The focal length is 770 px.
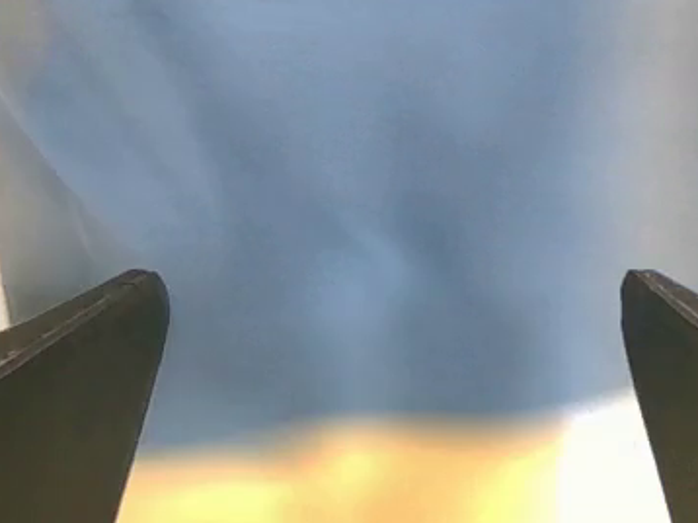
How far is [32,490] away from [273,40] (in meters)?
0.14

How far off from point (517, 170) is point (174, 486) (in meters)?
0.14

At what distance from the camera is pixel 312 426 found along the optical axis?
0.23 meters

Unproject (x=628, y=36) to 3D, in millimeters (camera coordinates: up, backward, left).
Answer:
(66, -214, -82)

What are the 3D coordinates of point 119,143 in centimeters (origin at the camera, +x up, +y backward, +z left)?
(3.4, -22.3, 6.5)

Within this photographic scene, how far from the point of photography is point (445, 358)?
22.8 centimetres

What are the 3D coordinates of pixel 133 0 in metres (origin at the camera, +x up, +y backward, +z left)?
(0.073, -0.215, 0.060)

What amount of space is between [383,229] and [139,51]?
0.09 m

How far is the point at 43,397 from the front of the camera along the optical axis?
0.11 metres

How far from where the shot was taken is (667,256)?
0.22m

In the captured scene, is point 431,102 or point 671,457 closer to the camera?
point 671,457

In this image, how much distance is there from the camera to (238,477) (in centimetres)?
23.0

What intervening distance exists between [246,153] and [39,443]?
0.13 meters

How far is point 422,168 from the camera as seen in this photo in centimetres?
22.0

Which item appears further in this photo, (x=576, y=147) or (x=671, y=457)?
(x=576, y=147)

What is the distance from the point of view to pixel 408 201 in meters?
0.22

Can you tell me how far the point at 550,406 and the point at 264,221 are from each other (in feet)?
0.33

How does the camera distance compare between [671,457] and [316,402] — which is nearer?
[671,457]

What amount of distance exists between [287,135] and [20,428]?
13.1cm

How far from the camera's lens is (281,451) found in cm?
22.8

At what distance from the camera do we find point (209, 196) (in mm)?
223
